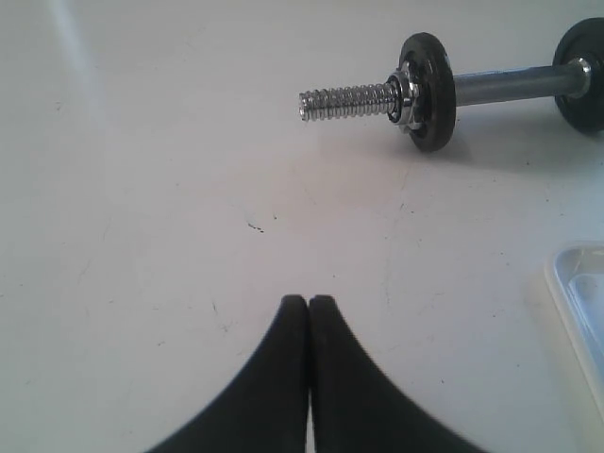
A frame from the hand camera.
Estimate the camera's range to the surface at <332, 273>. Answer in cm.
Answer:
30.2
Report the depth difference of the tray at <580, 284> with respect to the surface at <325, 420>. Answer in cm.
Answer:
22.0
Please determine how far apart the surface at <241, 180> and the tray at <580, 284> are. Answer in cm.
Answer:
24.3
Which lies at a shorter distance from the camera: the surface at <241, 180> or the surface at <272, 404>?
Answer:
surface at <272, 404>
